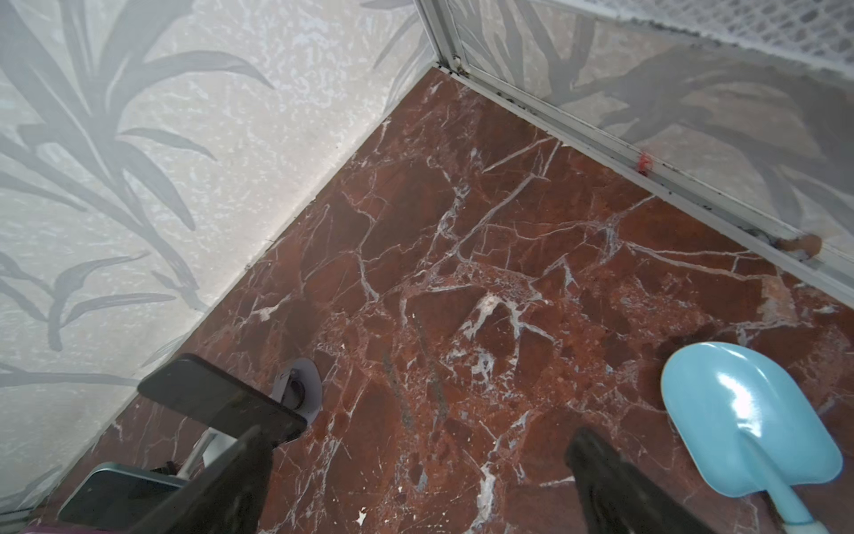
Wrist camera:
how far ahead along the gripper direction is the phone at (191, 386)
0.139 m.
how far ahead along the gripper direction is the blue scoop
0.061 m.
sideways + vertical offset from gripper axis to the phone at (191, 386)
Left 0.200 m, down 0.123 m.
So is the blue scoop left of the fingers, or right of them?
Right.
